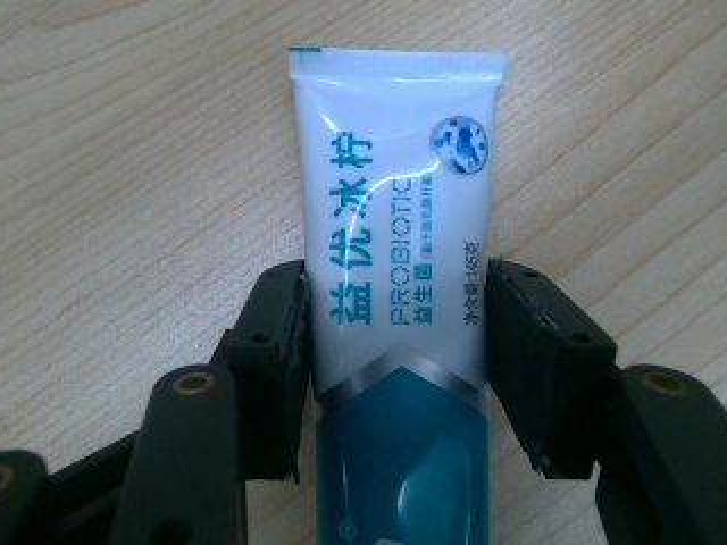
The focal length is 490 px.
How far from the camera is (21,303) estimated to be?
0.11 meters

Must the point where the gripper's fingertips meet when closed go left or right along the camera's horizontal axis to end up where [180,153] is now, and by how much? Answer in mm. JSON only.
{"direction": "left", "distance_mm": 48}

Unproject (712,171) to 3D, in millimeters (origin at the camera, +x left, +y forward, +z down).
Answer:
(-78, 113, -23)

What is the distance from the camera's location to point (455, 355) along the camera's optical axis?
0.271 feet

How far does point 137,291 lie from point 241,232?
0.03 m

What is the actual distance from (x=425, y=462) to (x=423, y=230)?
0.04m

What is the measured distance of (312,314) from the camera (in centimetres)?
8.7

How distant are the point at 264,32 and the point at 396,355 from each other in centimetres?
8.2

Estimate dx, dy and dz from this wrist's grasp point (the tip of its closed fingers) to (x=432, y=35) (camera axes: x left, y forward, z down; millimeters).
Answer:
(-11, 0, -62)

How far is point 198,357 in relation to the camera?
0.364 feet

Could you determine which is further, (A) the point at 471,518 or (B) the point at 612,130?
(B) the point at 612,130

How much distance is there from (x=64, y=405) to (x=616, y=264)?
13.0 centimetres

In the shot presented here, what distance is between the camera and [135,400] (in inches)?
4.35

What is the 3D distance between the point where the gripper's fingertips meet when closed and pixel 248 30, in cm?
7.2

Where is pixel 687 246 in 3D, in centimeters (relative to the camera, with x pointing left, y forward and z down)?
(-7.2, 11.2, -0.6)

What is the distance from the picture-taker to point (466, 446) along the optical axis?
81 mm

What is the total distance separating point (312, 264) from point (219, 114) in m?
0.05

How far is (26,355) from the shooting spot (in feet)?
0.36

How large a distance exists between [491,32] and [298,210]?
0.06 metres

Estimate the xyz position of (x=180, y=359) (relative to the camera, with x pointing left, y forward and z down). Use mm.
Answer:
(42, 111, 20)

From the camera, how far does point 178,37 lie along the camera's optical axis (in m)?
0.11

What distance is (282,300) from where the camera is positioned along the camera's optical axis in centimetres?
7.9

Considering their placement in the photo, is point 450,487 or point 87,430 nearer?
point 450,487

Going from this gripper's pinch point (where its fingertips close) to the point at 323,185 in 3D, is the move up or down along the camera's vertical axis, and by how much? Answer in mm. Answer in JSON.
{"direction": "up", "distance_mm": 22}

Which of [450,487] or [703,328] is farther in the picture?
[703,328]
